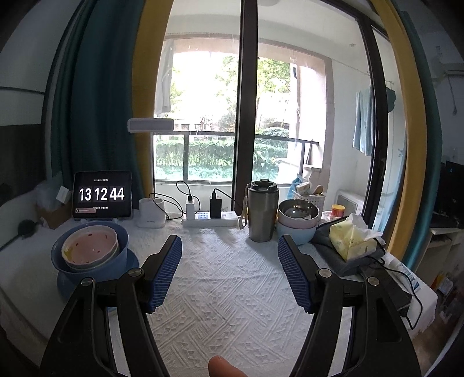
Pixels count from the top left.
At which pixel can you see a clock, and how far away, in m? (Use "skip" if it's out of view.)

column 102, row 194, 0.52 meters

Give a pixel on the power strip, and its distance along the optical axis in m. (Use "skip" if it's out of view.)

column 210, row 222, 0.58 meters

